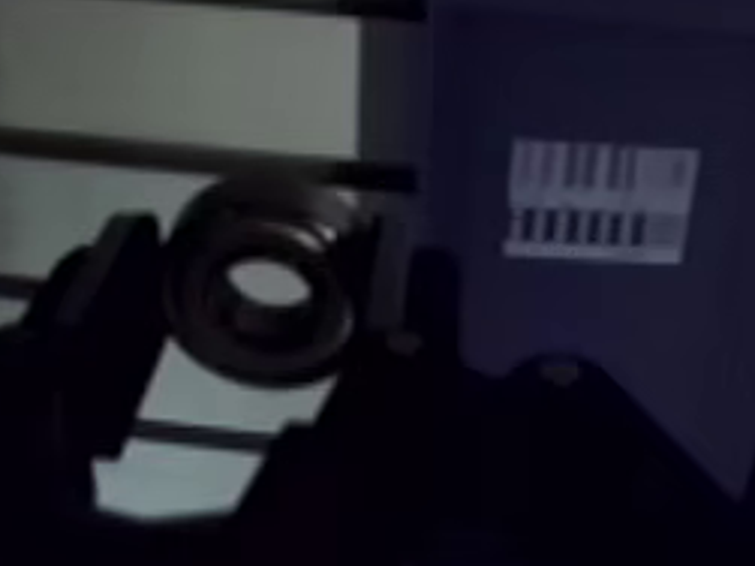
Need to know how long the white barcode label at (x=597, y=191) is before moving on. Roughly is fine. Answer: Approximately 2 in.
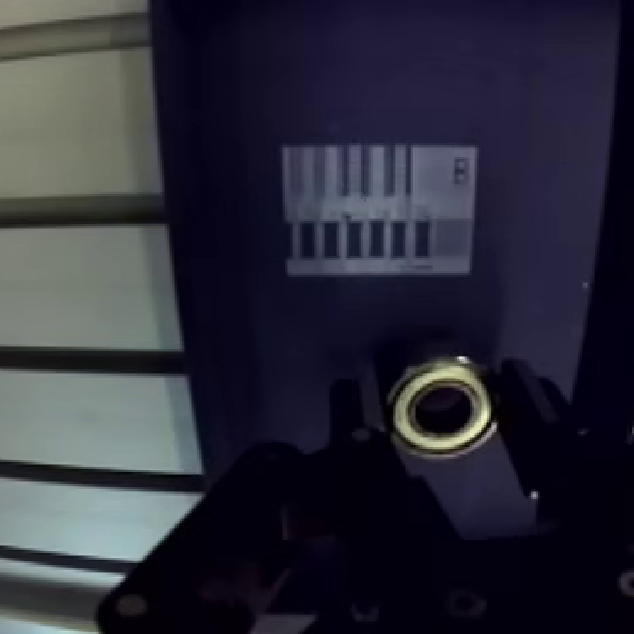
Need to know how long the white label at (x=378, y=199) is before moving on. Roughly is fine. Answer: Approximately 2 in.
